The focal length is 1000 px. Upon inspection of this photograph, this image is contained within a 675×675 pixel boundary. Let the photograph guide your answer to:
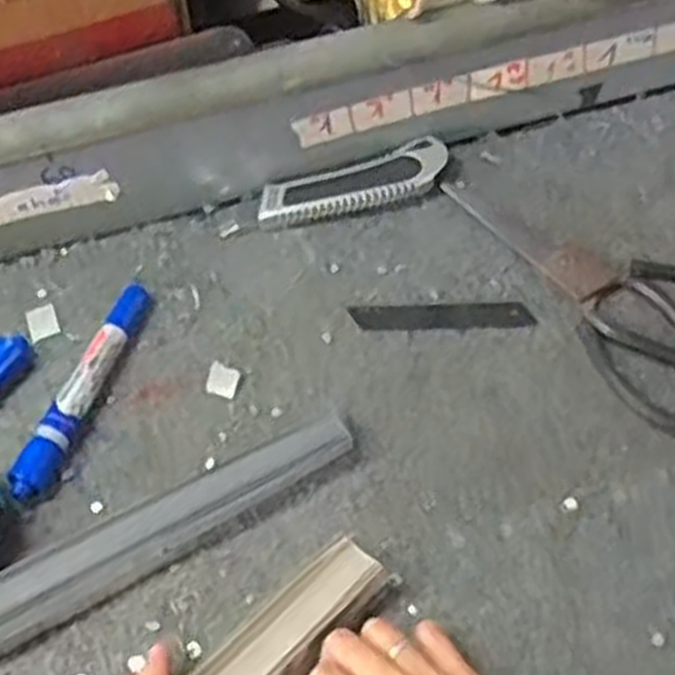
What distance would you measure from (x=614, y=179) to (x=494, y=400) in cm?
17.2

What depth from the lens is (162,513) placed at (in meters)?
0.512

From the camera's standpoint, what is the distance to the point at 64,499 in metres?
0.518

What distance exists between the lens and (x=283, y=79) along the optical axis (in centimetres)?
56.3

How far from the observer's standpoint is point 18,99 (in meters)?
0.614

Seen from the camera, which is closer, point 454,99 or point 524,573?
point 524,573

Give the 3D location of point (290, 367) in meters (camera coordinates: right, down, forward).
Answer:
(-0.026, 0.016, 0.552)

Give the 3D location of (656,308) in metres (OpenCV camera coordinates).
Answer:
(0.178, -0.016, 0.562)

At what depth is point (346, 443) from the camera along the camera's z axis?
520 millimetres

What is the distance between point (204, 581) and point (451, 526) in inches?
4.86

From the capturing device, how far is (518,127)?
64.3 centimetres

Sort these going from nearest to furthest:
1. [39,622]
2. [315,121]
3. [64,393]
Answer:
1. [39,622]
2. [64,393]
3. [315,121]

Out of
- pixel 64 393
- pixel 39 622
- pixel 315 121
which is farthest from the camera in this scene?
pixel 315 121

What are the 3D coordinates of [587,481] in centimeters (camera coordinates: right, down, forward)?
(12.7, 7.3, 51.7)

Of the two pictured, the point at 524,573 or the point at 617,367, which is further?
the point at 617,367

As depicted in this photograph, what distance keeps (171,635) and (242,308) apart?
7.30 inches

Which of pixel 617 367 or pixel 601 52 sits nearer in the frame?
pixel 617 367

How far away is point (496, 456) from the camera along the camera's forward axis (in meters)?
0.525

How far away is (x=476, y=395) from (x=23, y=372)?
0.821ft

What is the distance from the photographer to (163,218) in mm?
608

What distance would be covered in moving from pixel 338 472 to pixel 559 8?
0.303m

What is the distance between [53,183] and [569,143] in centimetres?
31.9

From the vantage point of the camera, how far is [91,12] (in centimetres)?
58.7
